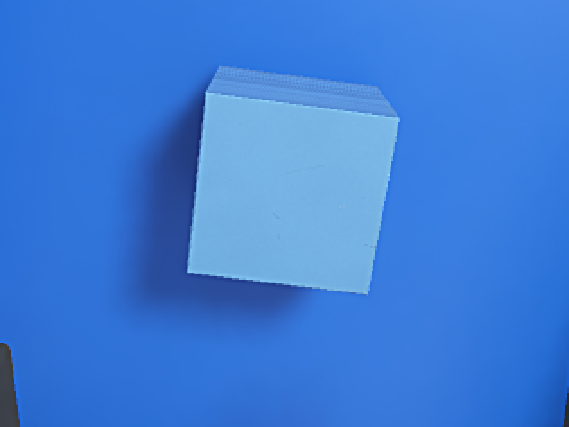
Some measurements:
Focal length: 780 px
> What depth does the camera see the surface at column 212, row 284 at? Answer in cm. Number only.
21.7
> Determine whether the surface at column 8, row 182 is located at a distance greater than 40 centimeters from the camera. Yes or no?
no
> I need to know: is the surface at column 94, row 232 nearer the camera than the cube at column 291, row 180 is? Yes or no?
no
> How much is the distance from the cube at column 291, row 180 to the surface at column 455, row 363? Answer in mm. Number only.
92
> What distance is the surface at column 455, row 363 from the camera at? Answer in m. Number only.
0.225
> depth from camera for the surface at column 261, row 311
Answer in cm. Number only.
22.0
